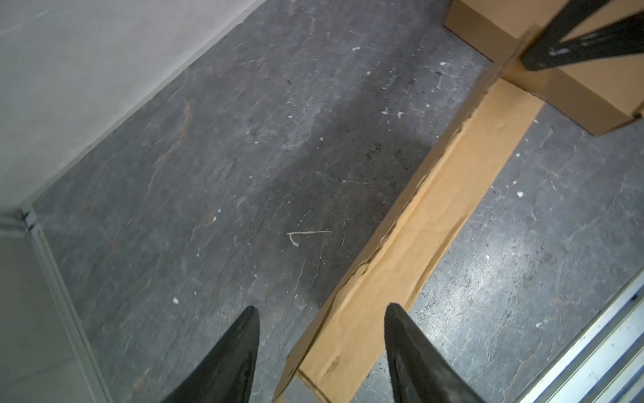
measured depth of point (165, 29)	0.408 m.
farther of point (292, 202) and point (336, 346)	Point (292, 202).
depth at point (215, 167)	0.391 m.
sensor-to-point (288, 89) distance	0.404 m.
